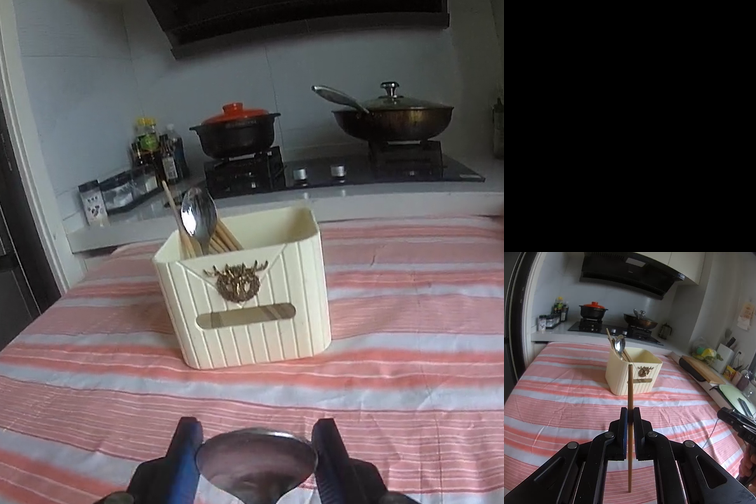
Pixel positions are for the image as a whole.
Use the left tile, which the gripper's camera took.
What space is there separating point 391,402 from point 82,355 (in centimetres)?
37.7

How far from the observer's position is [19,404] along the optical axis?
1.262 feet

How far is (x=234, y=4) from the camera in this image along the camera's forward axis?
1020mm

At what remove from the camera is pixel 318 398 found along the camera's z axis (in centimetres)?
32.3

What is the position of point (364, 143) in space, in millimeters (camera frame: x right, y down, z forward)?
(365, -369, 1228)

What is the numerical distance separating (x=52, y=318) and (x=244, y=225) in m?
0.38

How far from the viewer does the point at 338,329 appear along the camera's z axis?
418mm

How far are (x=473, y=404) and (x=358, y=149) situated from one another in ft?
3.56

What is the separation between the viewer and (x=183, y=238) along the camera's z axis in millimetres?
446

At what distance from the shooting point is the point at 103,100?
111.5cm

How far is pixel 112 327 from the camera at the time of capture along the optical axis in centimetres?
51.3

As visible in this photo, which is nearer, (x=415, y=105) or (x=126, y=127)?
(x=415, y=105)

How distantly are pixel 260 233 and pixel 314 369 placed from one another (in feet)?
0.57

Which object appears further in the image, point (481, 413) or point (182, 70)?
point (182, 70)

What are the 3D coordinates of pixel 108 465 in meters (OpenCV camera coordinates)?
(-0.127, 0.179, 0.284)

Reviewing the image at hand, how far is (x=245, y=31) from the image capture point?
1102mm

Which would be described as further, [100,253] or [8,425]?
[100,253]
